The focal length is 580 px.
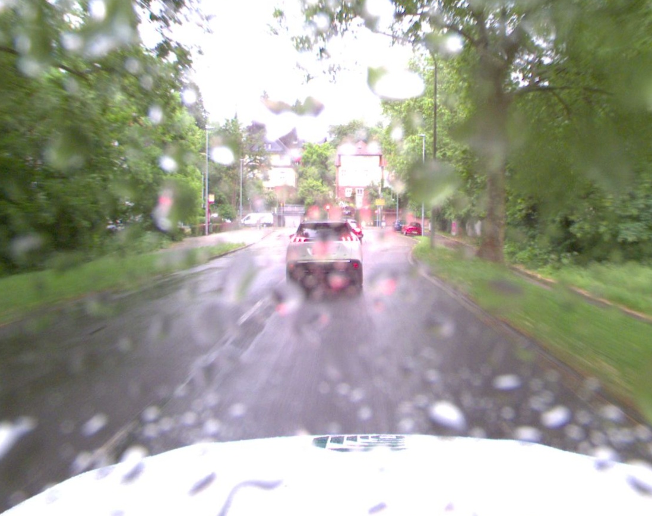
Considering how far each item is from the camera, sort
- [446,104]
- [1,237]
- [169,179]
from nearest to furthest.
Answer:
[1,237]
[169,179]
[446,104]

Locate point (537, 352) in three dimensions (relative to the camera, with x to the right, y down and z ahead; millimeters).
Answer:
(2392, 1040, 6483)

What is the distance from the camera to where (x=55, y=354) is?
7.18m

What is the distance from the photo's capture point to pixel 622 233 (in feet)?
84.5

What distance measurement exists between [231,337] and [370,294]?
15.6 feet

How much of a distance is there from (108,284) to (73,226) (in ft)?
34.1

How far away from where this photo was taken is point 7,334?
8.50 m

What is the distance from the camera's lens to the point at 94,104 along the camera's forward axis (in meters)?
22.7

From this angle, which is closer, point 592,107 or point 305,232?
point 305,232

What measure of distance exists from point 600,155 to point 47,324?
1842 cm

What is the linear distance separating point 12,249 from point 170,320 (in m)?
17.0

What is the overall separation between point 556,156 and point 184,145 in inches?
825

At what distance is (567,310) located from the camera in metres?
8.33

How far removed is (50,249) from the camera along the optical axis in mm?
23333

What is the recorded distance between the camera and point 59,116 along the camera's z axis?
19.2 meters

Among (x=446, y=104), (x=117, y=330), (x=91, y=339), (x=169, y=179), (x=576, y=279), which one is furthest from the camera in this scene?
(x=446, y=104)

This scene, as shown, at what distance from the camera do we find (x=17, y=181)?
23128mm

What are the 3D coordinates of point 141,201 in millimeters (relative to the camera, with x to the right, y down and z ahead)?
(-11386, -3573, 36236)

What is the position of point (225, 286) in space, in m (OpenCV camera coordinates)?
(-2.23, 0.60, 13.18)

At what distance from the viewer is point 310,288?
12.6 metres

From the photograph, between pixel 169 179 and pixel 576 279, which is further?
pixel 169 179

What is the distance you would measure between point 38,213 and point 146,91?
585 cm

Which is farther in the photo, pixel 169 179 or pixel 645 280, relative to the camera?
pixel 169 179
